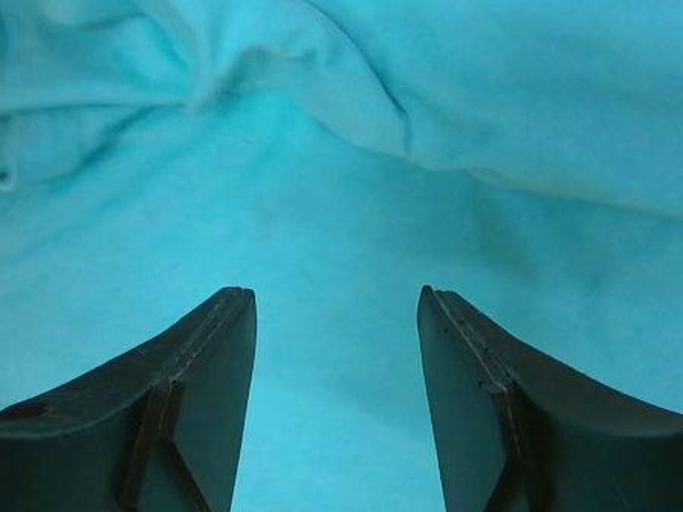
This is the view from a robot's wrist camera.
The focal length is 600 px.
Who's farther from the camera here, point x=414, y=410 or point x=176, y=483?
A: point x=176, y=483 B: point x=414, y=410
B

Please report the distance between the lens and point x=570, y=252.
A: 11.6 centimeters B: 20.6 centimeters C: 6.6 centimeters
B

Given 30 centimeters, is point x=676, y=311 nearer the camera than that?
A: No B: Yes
B

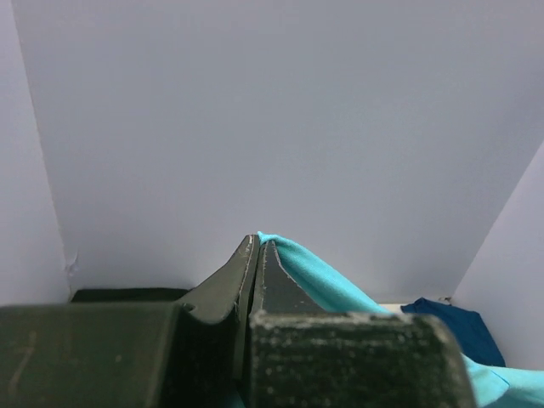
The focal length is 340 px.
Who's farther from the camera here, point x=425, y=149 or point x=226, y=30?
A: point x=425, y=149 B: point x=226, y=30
A

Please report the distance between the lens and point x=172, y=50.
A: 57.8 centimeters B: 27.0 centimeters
A

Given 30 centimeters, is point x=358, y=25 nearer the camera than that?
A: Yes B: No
B

